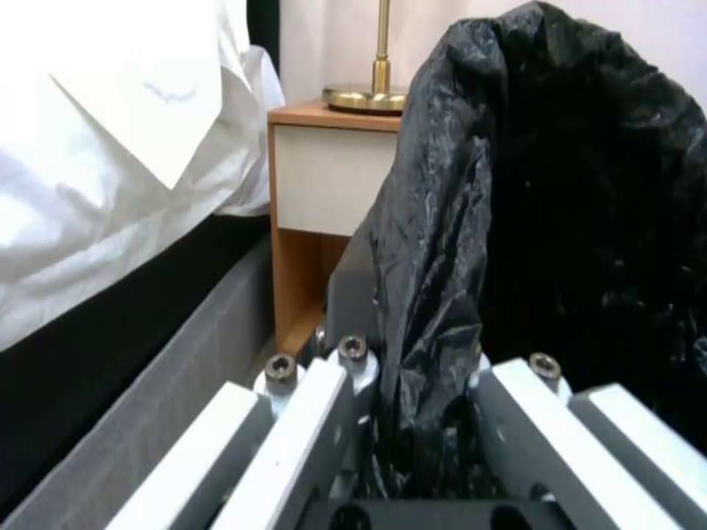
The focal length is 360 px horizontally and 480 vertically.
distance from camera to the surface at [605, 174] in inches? 6.6 in
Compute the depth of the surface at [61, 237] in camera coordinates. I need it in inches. 12.2 in
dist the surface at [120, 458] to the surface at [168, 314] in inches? 7.1 in
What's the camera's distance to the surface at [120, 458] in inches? 16.9 in
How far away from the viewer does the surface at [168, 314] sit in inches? 22.4 in
